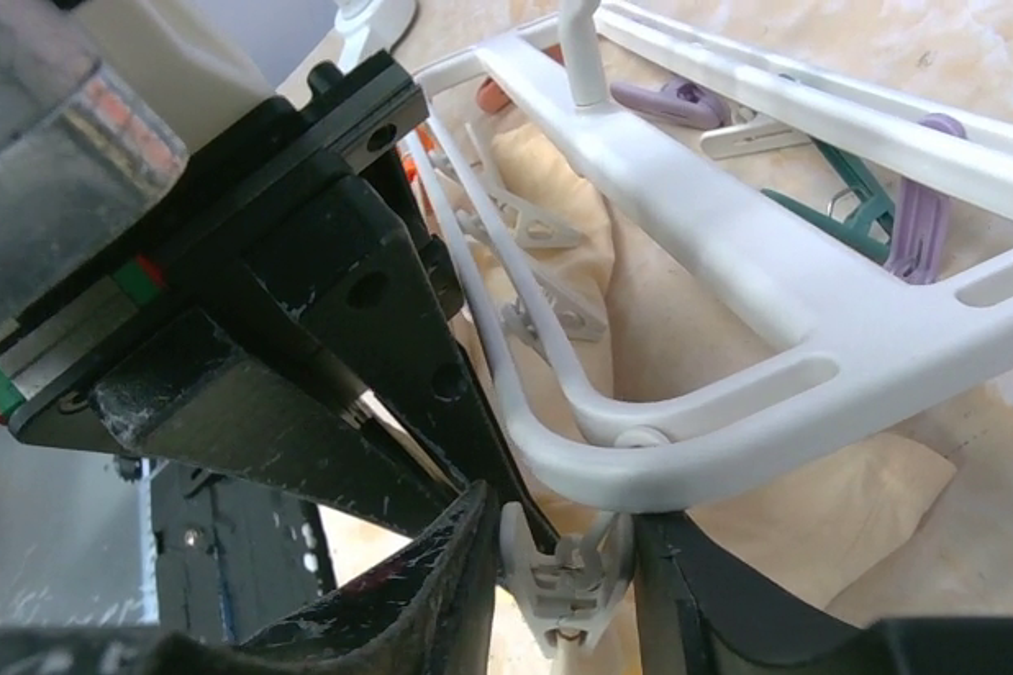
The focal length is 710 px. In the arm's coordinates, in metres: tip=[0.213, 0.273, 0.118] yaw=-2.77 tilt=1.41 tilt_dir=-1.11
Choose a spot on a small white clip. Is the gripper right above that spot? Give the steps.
Small white clip: at (566, 585)
Spot straight below the gripper: (570, 495)
Gap right in the picture ≈ 0.002 m
Gap up in the picture ≈ -0.020 m
Picture right, in the arm's axes = (cos(yaw), sin(yaw)) = (cos(-2.77), sin(-2.77)) = (-0.932, -0.363)
Picture up, in the arm's axes = (-sin(yaw), cos(yaw)) = (0.363, -0.932)
Move = gap right × picture right + gap up × picture up = 0.002 × (-0.932, -0.363) + (-0.020) × (0.363, -0.932) = (-0.009, 0.018) m
Target = tip + move = (0.213, 0.273) + (-0.009, 0.018) = (0.204, 0.291) m
Length of the move = √((-0.009)² + 0.018²) = 0.02012 m
Lined up (within 0.02 m)? 0.02012 ≥ 0.02, so no
